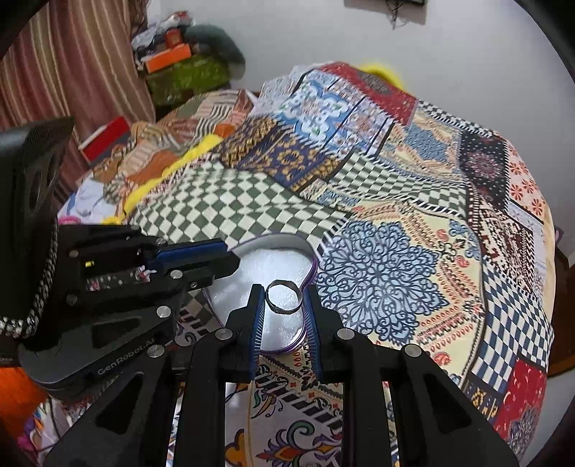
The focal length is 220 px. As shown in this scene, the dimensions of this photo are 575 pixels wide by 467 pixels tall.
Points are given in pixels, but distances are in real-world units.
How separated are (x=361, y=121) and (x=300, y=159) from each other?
15.4 cm

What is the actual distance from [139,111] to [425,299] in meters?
1.855

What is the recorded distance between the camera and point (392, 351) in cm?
6.7

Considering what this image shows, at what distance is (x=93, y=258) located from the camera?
3.97 inches

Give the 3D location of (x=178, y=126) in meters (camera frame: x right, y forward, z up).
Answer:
(-0.422, 0.769, 0.457)

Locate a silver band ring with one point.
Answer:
[275, 305]

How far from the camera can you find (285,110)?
35.0 cm

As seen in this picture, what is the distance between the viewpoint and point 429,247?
0.627 ft

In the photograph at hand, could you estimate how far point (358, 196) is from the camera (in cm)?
28.0

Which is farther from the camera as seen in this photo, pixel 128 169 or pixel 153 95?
pixel 153 95

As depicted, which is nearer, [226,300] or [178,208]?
[226,300]

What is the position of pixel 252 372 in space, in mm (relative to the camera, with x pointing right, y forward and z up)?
(-9, 66, -46)

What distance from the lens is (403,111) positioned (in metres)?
0.416

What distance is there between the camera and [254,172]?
0.961 ft

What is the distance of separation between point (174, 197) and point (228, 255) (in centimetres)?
16.9

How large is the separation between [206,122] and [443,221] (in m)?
0.834

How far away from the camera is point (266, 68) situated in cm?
115.4

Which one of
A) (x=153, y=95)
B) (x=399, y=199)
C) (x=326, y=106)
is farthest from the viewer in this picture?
(x=153, y=95)
